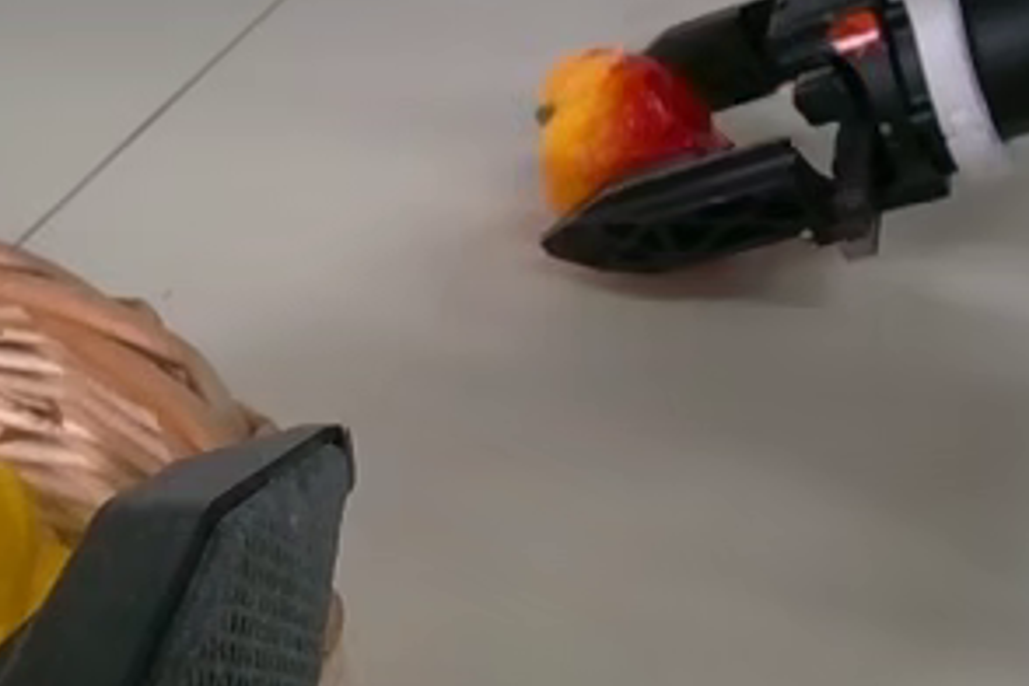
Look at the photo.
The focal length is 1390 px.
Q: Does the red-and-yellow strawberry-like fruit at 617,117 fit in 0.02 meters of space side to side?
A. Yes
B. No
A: B
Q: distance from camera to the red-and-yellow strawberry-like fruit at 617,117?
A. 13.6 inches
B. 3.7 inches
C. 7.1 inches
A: A
